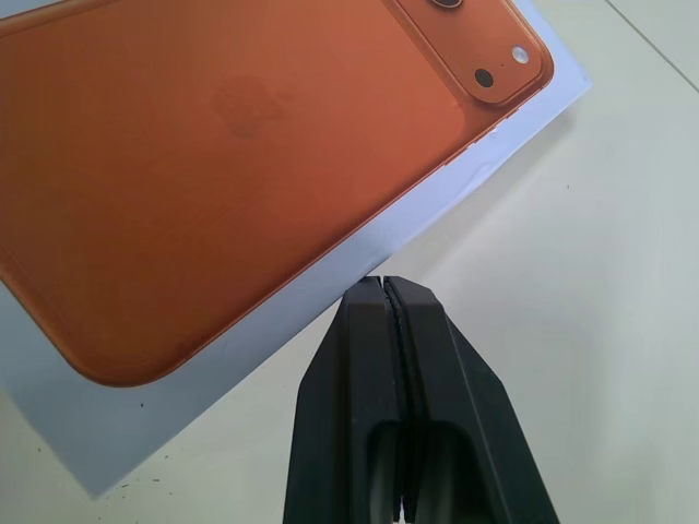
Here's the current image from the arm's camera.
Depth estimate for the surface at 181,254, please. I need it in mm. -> 90 mm
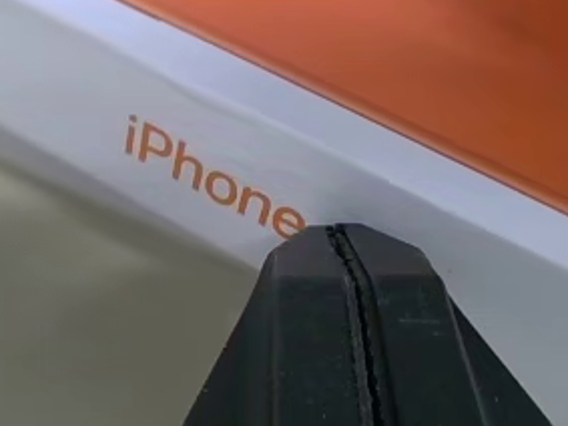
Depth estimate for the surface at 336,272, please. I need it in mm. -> 78 mm
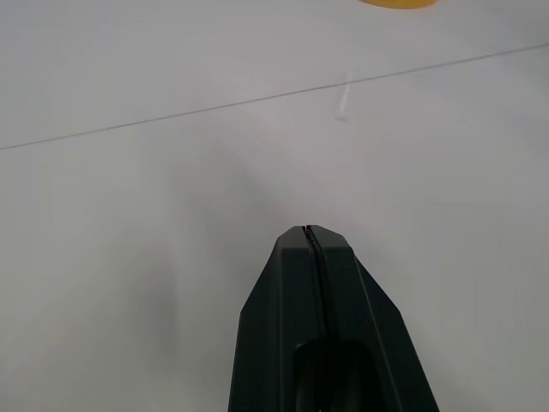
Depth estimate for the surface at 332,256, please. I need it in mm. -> 71 mm
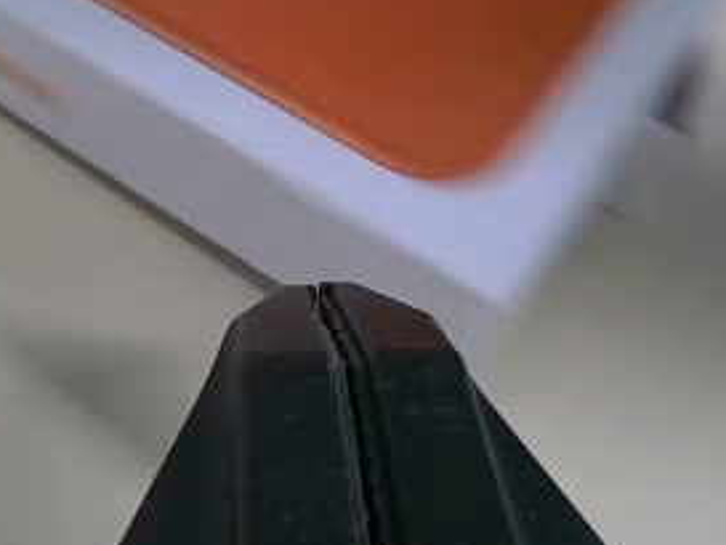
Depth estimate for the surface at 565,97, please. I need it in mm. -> 149 mm
